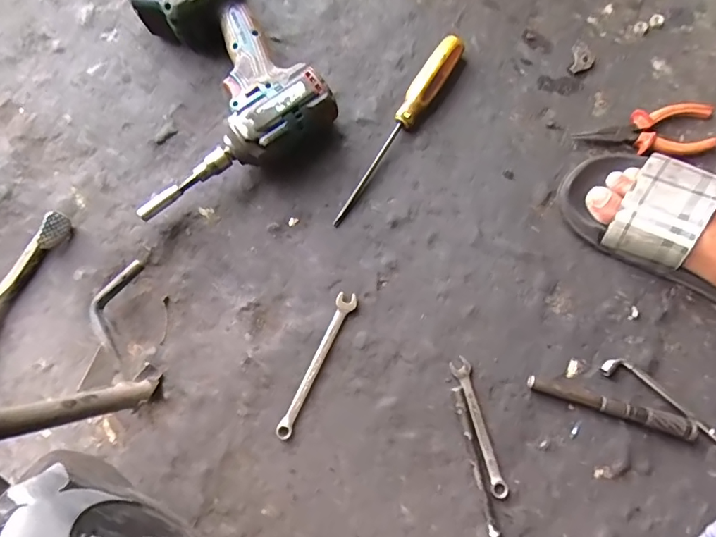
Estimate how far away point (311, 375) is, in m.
0.488
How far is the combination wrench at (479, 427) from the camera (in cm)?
48.6
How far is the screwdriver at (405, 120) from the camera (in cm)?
52.7
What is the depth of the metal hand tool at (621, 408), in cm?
48.9
